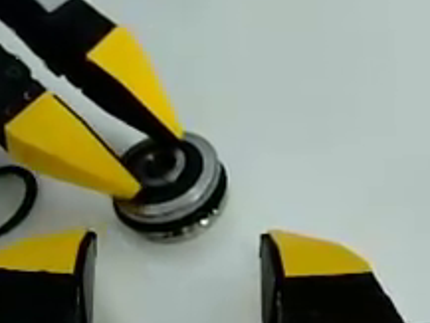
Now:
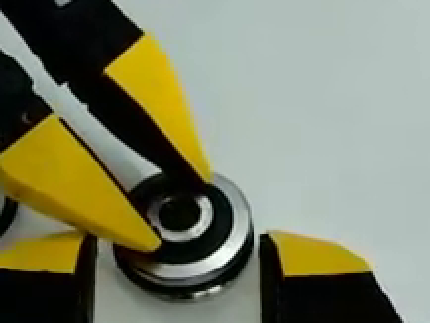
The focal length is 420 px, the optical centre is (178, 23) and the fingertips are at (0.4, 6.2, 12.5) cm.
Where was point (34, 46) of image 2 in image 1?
[33, 47]
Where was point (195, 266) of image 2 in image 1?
[176, 202]
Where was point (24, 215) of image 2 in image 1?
[43, 197]
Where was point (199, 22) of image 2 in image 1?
[180, 22]
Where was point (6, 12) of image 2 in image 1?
[9, 24]
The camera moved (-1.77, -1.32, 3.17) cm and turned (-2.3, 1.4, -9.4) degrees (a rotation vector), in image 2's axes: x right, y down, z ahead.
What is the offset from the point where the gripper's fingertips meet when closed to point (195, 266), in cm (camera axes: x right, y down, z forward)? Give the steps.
Same point in image 1: (176, 202)
Lens distortion: too large to triangulate
Depth by eye ~ 10.0 cm
Right of the camera ~ 0.4 cm
Down from the camera ~ 6.5 cm
Offset = (right, down, depth) - fingertips = (0.4, 6.5, 10.0) - (0.4, 6.2, 12.5) = (0.0, 0.3, -2.5) cm
Is that point where the fingertips would close? maybe
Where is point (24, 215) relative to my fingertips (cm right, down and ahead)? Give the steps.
Same point in image 1: (43, 197)
Lens distortion: too large to triangulate
Depth by eye ~ 14.0 cm
Right of the camera ~ -5.8 cm
Down from the camera ~ 7.3 cm
Offset = (right, down, depth) - fingertips = (-5.8, 7.3, 14.0) - (0.4, 6.2, 12.5) = (-6.2, 1.1, 1.5) cm
Is that point where the fingertips would close? no
